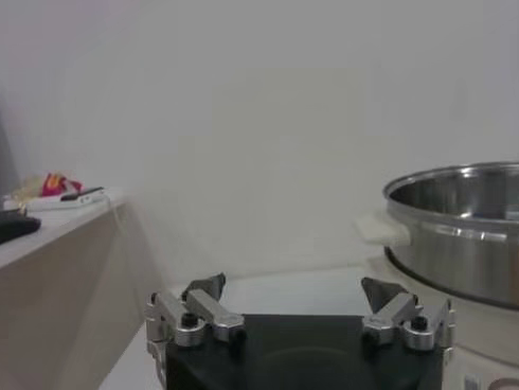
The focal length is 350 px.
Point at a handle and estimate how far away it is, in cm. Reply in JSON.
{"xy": [381, 230], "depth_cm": 36.3}
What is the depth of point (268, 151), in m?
0.689
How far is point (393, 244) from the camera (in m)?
0.353
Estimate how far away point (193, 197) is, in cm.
72.0
